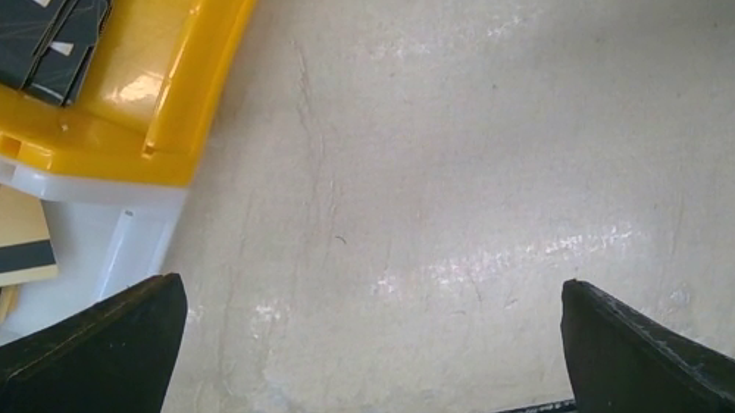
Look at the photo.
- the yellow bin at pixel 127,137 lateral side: left
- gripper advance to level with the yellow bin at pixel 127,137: 12.5 cm
